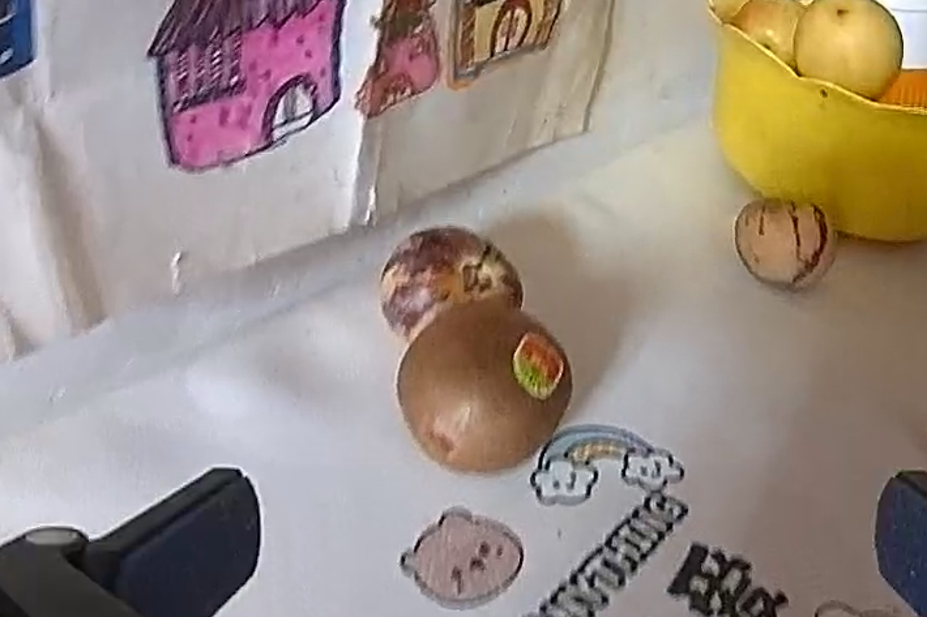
The physical width of the brown kiwi @ <482, 378> comes out to 5.7 cm.
The estimated depth of the yellow bowl from the camera is 48.7 cm.
The photo places the brown kiwi @ <482, 378> at a depth of 30.4 cm.
